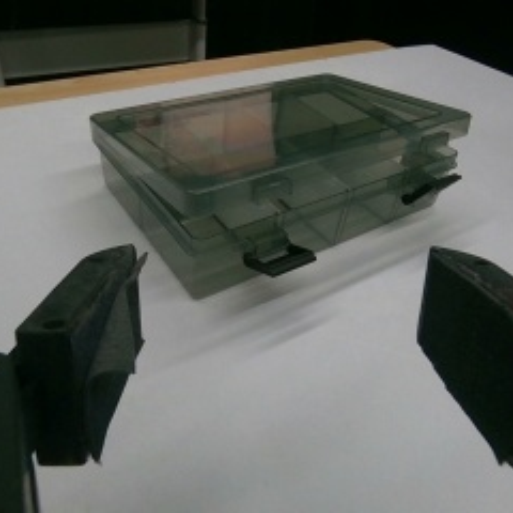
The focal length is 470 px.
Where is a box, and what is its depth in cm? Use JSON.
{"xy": [229, 195], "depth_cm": 21.0}
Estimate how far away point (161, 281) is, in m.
0.250
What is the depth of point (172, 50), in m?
1.802
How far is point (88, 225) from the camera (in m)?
0.280
